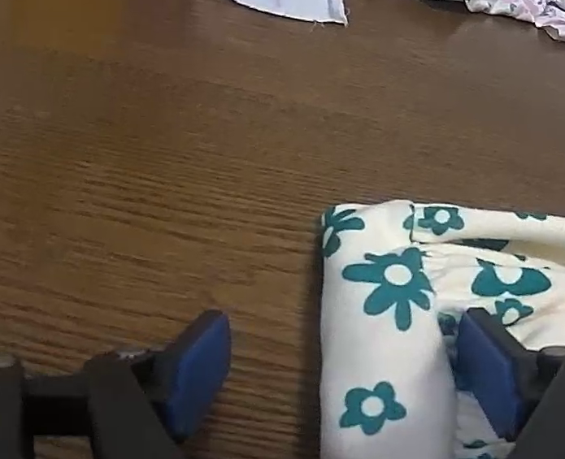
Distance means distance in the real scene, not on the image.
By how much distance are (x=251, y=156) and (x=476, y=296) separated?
0.404ft

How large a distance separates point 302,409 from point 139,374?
7.9cm

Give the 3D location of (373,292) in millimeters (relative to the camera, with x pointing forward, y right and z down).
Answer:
(166, 25, 17)

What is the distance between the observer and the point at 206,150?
0.829 ft

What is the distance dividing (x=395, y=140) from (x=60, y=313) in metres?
0.180

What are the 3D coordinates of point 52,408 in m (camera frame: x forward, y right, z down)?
(0.090, -0.038, 0.029)

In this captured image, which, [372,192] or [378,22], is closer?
[372,192]

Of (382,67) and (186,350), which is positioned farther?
(382,67)

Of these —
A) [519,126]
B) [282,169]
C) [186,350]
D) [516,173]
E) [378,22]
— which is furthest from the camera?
[378,22]

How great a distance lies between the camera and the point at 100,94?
0.267 metres

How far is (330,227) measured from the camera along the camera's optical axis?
0.682 ft

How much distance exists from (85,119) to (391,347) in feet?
0.561

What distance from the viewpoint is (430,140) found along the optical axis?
0.298 meters

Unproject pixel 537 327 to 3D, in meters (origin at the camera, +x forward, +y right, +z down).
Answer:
(0.158, 0.071, 0.029)

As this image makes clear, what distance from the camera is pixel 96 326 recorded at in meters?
0.178

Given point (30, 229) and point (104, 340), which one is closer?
point (104, 340)

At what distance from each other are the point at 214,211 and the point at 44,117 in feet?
0.298

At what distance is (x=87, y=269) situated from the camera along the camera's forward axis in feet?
0.632

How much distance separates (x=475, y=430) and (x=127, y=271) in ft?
0.394

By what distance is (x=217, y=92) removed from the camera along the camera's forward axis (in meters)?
0.288

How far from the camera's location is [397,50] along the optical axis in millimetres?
371

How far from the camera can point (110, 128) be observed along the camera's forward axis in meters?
0.250

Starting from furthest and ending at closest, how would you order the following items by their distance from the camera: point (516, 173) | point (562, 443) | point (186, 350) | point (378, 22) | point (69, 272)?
point (378, 22)
point (516, 173)
point (69, 272)
point (186, 350)
point (562, 443)
